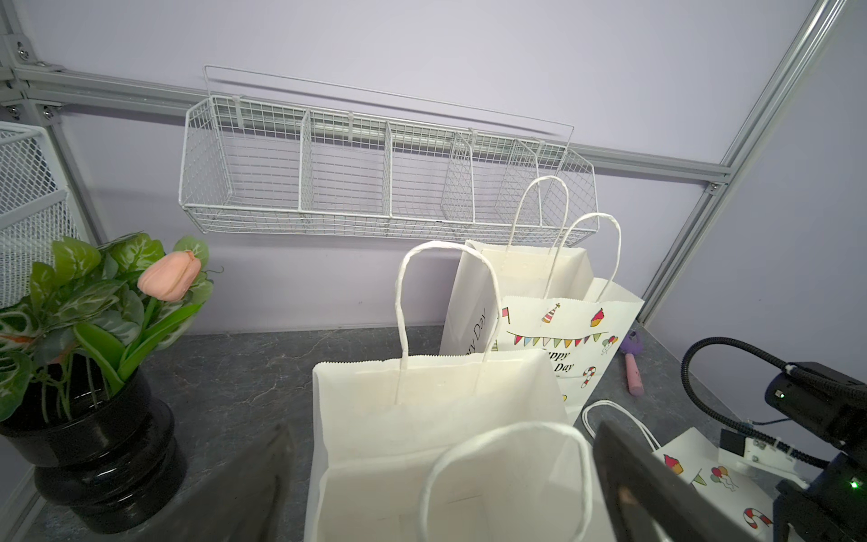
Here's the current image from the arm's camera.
- how much further forward from fingertips to the bag seen at (395, 411)
[metres] Number only.
= 0.130
- Side of the bag seen at (395, 411) with respect to the end effector: left or right?
= left
